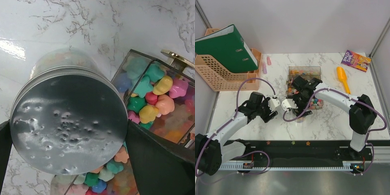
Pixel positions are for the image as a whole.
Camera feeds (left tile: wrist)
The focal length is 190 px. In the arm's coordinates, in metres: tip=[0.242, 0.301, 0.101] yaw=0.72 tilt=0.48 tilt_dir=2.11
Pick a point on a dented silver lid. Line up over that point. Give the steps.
Dented silver lid: pixel (69, 122)
Spot straight below the gripper: (68, 127)
Error right in the picture ≈ 0.000 m
Error up in the picture ≈ 0.013 m
Picture right, in the arm's axes = (cos(yaw), sin(yaw)) = (cos(0.72), sin(0.72)) = (0.752, 0.659)
Picture up, in the arm's axes = (-sin(yaw), cos(yaw)) = (-0.659, 0.752)
Move = error right · picture right + error up · picture up = 0.000 · (0.752, 0.659) + 0.013 · (-0.659, 0.752) = (-0.009, 0.010) m
Goal = tip + move = (0.242, 0.301) + (-0.009, 0.010) = (0.233, 0.311) m
Distance to move = √((-0.009)² + 0.010²) = 0.013 m
Already lined up (within 0.02 m)? 0.013 < 0.02, so yes
